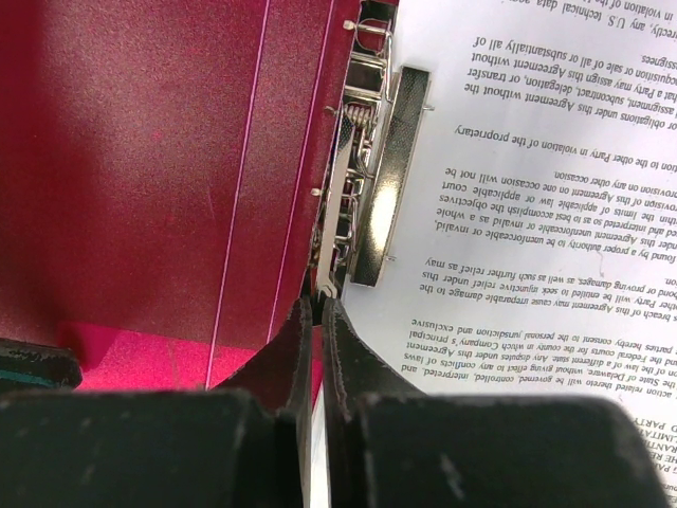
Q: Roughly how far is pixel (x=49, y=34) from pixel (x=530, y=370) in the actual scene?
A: 7.7 inches.
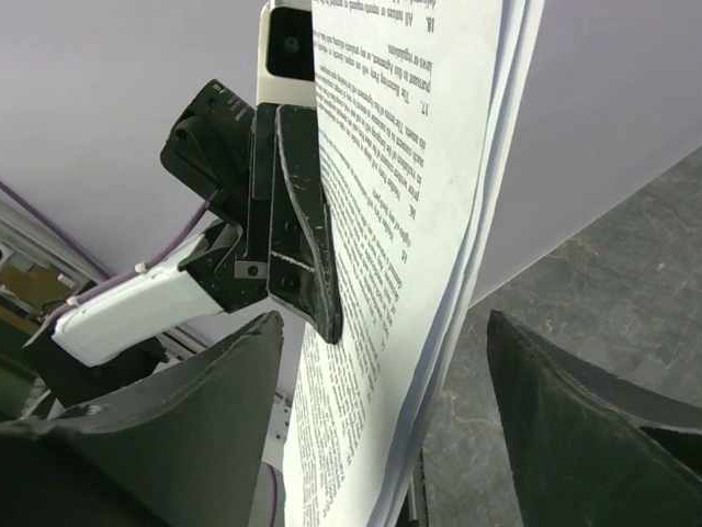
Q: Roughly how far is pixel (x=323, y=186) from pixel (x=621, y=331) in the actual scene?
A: 17.2 inches.
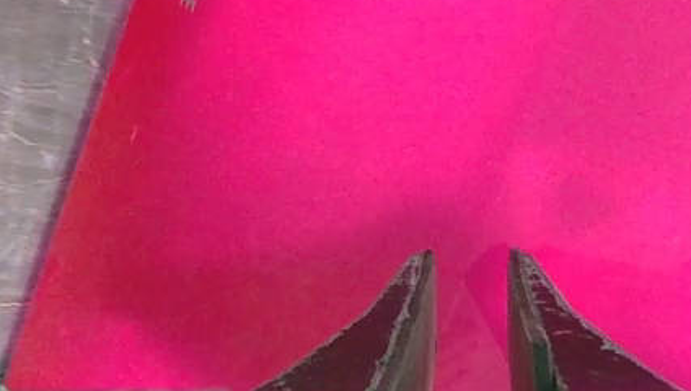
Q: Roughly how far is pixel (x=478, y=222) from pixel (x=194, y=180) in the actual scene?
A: 3.5 inches.
